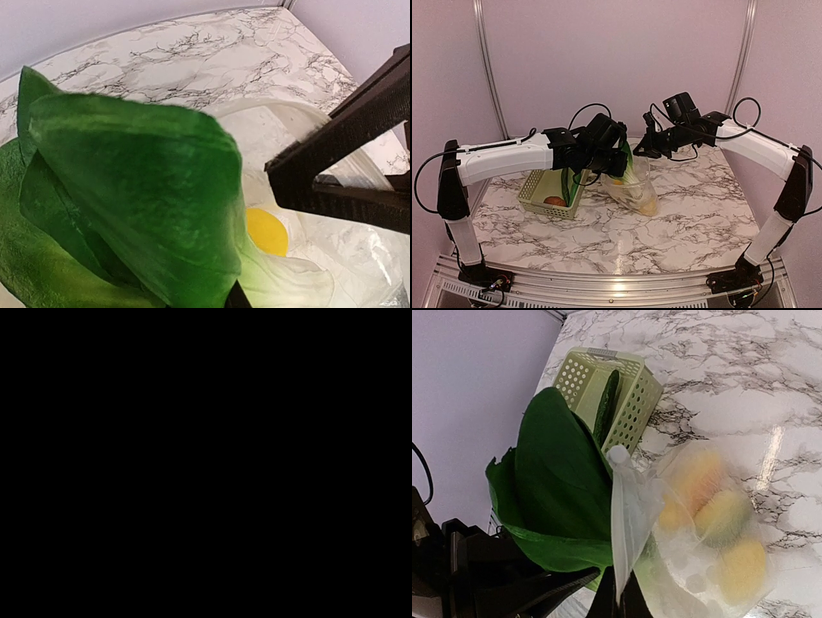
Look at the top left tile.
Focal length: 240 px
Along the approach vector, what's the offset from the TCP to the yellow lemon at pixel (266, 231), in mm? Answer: 140 millimetres
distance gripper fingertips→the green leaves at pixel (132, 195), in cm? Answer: 5.4 centimetres
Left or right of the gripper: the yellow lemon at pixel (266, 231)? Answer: right
